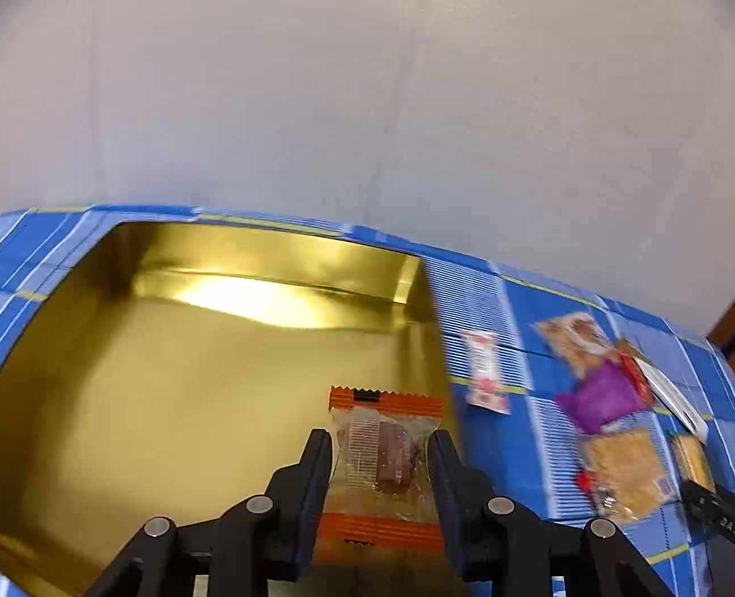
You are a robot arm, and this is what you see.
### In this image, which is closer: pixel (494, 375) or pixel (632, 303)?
Pixel (494, 375)

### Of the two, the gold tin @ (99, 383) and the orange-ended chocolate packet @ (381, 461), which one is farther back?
The gold tin

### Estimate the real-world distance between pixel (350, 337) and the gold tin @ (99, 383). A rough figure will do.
About 19 cm

